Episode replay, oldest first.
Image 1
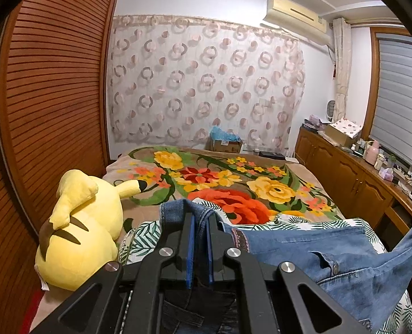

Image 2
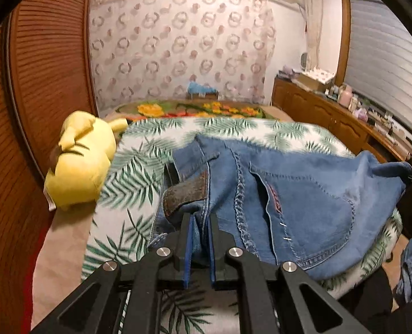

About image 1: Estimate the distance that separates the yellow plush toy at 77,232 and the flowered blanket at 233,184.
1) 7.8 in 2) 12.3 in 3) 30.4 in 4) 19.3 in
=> 3
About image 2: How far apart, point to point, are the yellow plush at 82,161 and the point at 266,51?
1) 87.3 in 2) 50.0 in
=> 1
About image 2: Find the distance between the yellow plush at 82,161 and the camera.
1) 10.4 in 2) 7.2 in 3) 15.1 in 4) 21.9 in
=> 3
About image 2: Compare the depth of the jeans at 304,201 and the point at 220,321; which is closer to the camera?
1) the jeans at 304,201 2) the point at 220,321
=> 2
